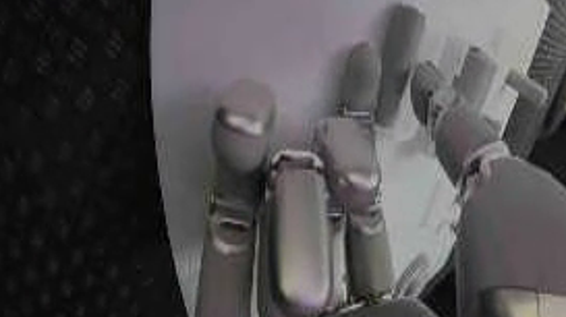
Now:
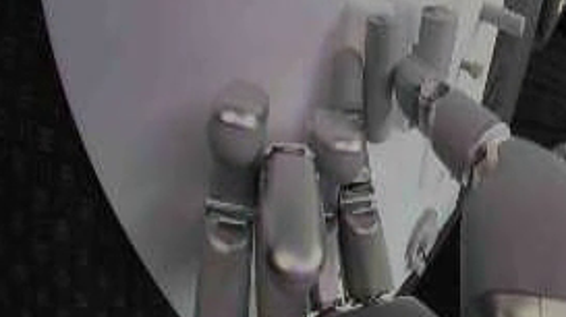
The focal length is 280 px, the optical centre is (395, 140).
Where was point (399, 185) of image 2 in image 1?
[402, 215]
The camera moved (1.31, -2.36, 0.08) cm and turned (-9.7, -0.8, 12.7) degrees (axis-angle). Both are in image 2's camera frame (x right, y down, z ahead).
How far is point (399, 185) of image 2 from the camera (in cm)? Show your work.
In image 1: (402, 215)
Lens distortion: too large to triangulate
Depth by eye ≈ 25.0 cm
